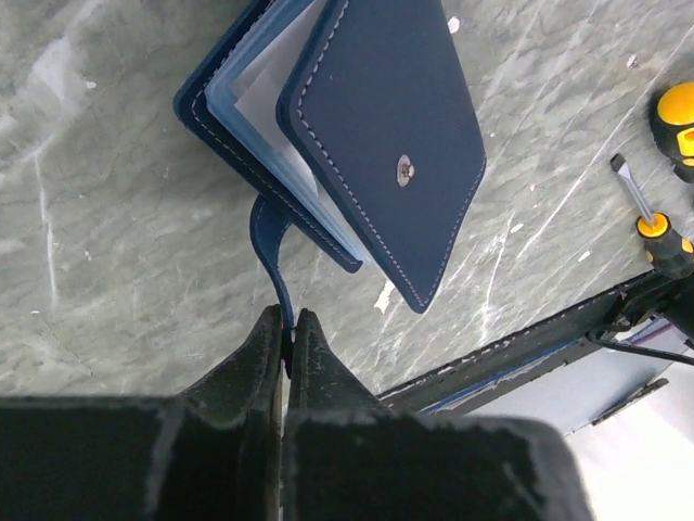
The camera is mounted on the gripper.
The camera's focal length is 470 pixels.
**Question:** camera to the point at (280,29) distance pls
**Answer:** Looks like 10.3 centimetres.

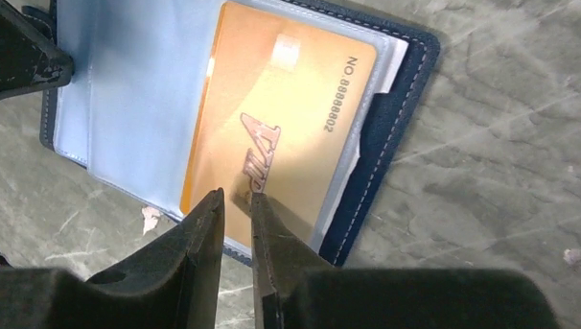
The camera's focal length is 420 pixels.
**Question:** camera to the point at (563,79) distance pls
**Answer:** Looks like 12.2 centimetres.

